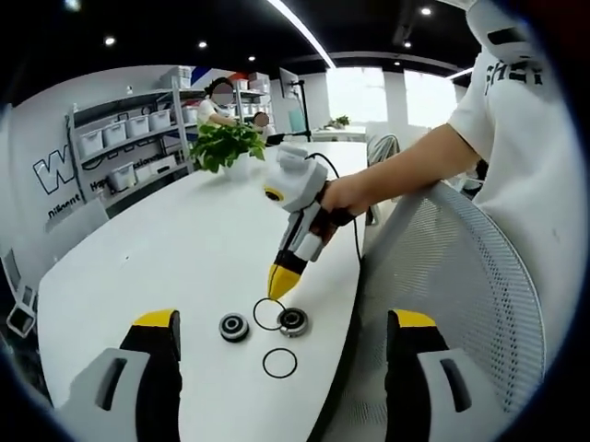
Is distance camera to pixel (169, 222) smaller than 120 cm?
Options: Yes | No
Yes

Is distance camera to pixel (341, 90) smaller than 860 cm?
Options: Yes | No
Yes

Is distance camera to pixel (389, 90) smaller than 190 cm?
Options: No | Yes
No

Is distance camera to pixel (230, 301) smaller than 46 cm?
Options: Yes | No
Yes

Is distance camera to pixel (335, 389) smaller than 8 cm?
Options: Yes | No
No

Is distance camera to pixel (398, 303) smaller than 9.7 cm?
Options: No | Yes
No

